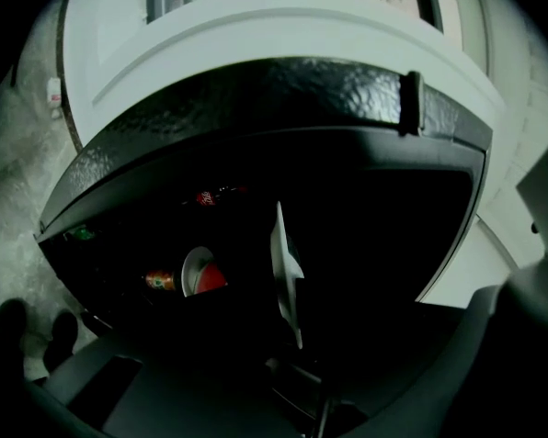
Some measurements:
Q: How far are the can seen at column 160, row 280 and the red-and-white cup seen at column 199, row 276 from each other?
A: 15.3 centimetres
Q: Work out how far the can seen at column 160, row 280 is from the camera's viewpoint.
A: 30.1 centimetres
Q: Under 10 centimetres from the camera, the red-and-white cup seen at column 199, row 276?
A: no
